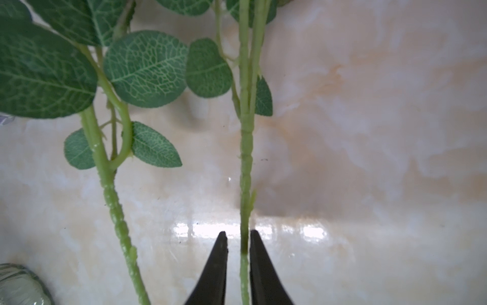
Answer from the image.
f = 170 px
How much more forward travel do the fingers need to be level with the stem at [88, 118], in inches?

About 0.2 in.

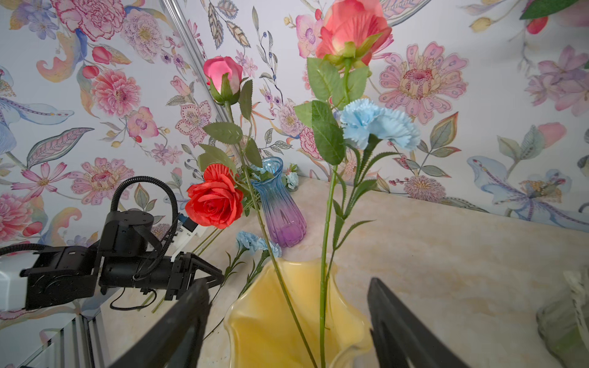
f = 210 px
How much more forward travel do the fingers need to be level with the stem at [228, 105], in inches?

About 9.2 in.

